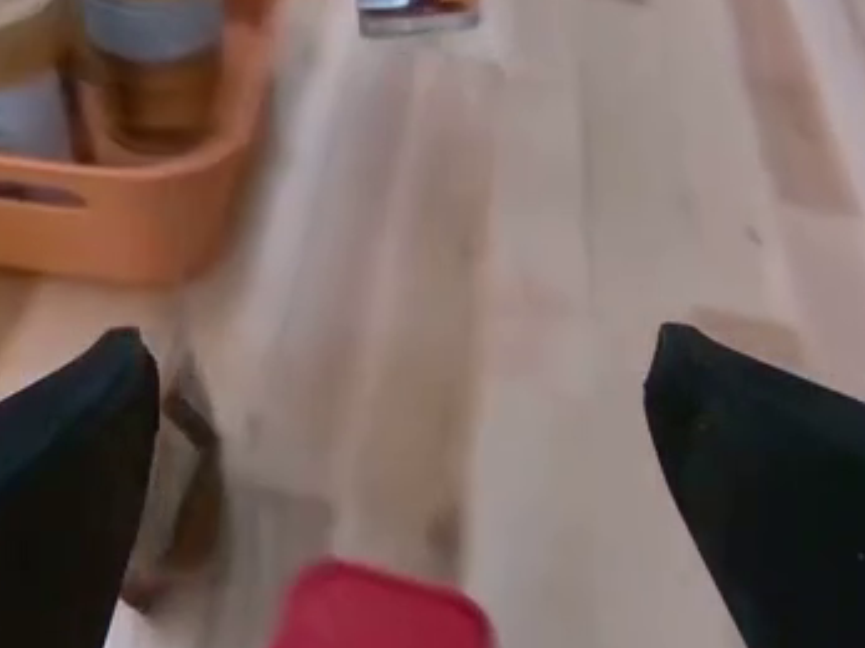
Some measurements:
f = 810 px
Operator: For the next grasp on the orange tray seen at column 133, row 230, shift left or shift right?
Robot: left
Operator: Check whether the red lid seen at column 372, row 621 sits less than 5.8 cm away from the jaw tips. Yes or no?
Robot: no
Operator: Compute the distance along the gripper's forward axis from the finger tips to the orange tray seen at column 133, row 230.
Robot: roughly 17.3 cm
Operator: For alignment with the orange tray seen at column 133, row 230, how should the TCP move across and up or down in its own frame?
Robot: left by 7.9 cm and down by 4.3 cm
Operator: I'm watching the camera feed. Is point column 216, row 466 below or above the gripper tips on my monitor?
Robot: below
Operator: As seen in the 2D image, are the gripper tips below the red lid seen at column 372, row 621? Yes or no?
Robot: no
